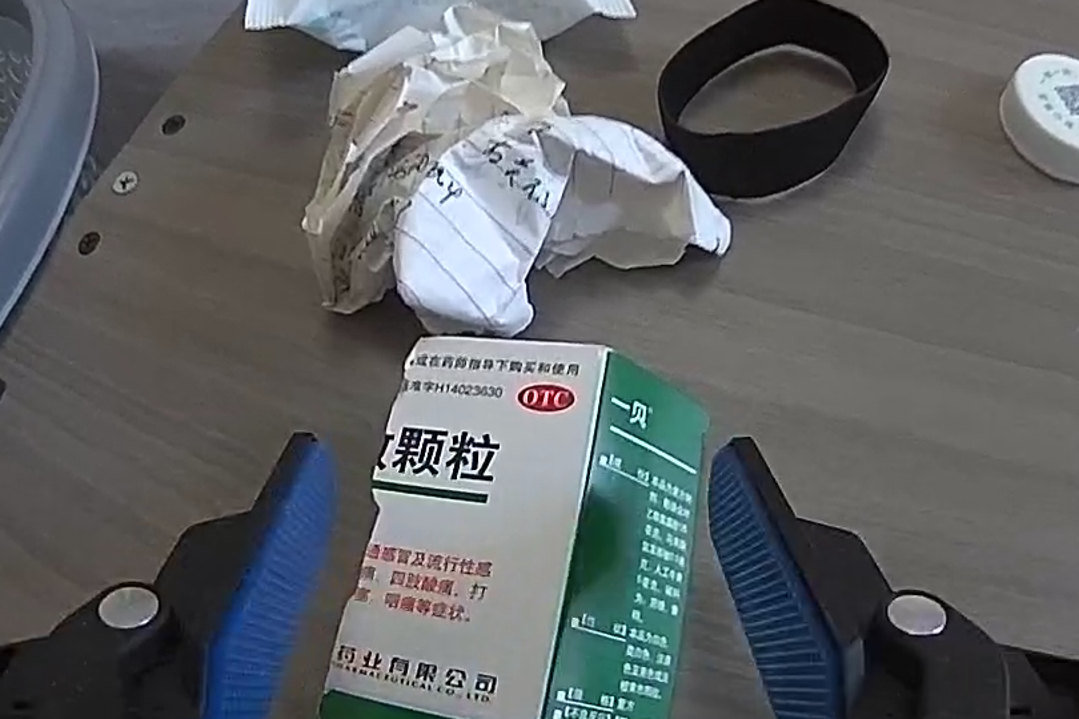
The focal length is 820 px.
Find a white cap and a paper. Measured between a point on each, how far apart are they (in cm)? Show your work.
White cap: pixel (1063, 115), depth ≈ 17.8 cm
Paper: pixel (464, 180), depth ≈ 15.4 cm
Gap across the image ≈ 15.4 cm
Depth gap = 17.8 - 15.4 = 2.4 cm
Total distance = sqrt(gap across the image^2 + depth gap^2) = sqrt(15.4^2 + 2.4^2) = 15.6 cm
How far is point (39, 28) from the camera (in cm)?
24.1
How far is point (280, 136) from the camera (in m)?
0.223
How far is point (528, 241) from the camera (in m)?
0.158
